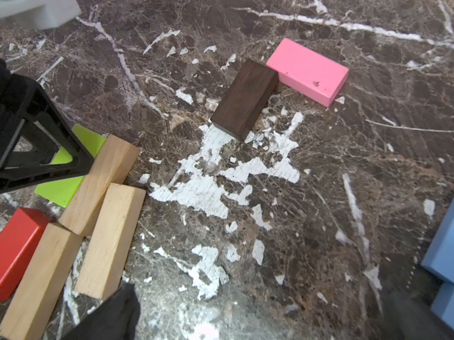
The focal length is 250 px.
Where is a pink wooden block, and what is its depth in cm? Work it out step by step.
Location: (307, 70)
Edges: (273, 52), (340, 89)
Apparent span = √((340 − 273)² + (89 − 52)²) = 77 px
Actual span ≈ 6.2 cm
Depth = focal length × actual span ÷ apparent span = 250 × 6.2 ÷ 77 = 20.1 cm
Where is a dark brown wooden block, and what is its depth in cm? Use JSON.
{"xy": [245, 100], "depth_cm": 19.9}
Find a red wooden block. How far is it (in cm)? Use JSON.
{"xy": [6, 254], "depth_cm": 19.4}
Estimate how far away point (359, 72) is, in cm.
20.8
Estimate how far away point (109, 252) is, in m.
0.180
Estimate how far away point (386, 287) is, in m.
0.161
